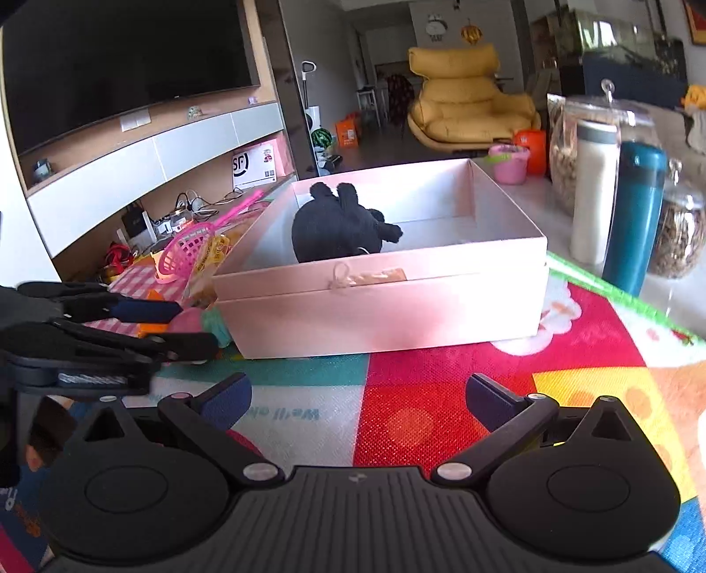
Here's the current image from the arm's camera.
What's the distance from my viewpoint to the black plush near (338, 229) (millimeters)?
I'd say 243 millimeters.
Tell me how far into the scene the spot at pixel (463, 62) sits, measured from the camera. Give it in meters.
About 1.725 meters from the camera.
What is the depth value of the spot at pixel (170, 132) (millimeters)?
About 1035 millimeters.
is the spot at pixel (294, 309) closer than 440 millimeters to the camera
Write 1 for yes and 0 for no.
1
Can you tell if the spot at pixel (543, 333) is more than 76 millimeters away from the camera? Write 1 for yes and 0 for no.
1
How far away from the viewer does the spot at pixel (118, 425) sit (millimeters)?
About 64 millimeters from the camera.
